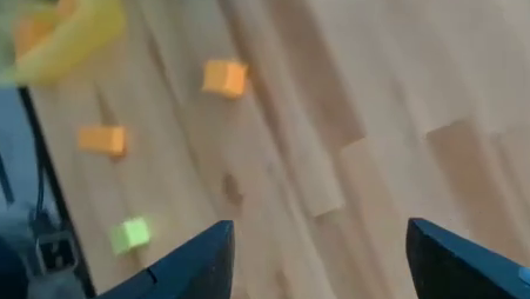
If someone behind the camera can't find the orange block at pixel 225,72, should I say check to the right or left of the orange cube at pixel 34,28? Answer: right
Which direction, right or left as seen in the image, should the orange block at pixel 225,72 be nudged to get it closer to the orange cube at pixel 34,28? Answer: left
